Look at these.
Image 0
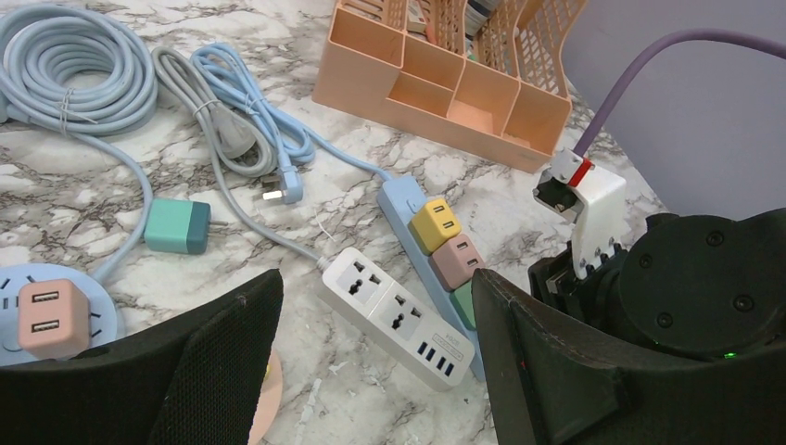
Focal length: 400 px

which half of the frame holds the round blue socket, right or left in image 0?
left
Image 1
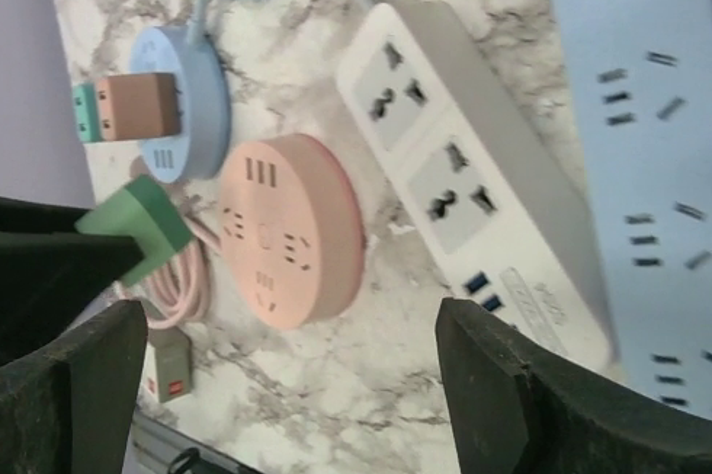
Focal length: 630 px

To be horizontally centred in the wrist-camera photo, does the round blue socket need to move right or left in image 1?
right
